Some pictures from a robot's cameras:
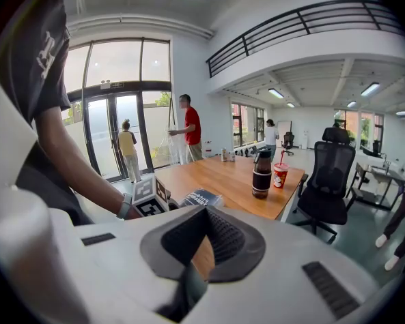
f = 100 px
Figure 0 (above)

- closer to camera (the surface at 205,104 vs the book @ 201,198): The book @ 201,198
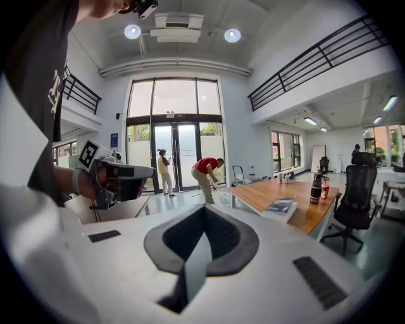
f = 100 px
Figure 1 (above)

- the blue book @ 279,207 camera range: 0.5 metres
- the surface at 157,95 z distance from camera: 3.1 metres
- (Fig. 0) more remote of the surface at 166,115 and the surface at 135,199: The surface at 166,115
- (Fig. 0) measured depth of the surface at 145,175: 2.9 metres
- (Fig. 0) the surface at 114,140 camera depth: 2.4 metres
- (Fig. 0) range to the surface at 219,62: 2.5 metres
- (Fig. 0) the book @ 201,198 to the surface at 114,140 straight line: 3.2 metres
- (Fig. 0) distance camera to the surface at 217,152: 3.9 metres
